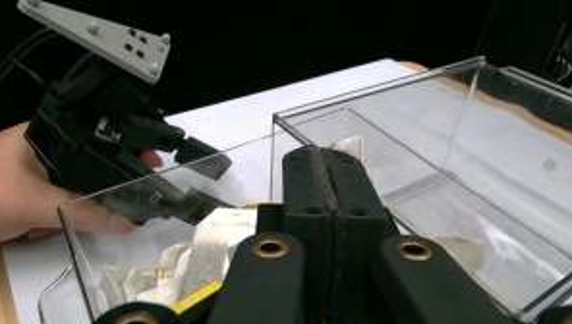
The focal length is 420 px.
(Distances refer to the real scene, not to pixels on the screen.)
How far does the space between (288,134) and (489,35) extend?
1.393 metres

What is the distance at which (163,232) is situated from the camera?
0.218 metres

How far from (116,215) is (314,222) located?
0.470 ft

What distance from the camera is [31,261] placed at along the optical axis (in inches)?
10.84

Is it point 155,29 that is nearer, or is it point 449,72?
point 449,72

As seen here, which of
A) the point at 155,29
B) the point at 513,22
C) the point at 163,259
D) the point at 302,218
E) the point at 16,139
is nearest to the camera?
the point at 302,218

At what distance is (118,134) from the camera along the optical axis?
0.255 m

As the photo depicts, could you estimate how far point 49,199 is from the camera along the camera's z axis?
25.7 centimetres

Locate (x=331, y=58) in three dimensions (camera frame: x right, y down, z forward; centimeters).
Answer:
(16.4, -37.3, 152.5)

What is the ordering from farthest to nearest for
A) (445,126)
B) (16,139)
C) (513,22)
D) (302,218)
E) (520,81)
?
(513,22), (445,126), (520,81), (16,139), (302,218)

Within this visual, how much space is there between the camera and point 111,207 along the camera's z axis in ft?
0.630

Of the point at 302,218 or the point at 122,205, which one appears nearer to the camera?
the point at 302,218

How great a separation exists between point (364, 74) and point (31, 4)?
422mm

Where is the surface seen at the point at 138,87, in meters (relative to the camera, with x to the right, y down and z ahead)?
(-0.083, -0.042, 0.236)

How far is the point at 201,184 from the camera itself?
0.716ft

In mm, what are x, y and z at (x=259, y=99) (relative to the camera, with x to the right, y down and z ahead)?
(-29, -71, 477)

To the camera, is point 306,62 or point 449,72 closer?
point 449,72

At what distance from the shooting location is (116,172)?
0.241 metres

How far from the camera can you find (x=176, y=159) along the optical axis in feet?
1.065

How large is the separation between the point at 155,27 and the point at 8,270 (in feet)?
3.280

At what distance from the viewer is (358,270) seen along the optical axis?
82mm

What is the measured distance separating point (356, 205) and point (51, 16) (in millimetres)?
179

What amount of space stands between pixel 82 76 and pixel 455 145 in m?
0.289
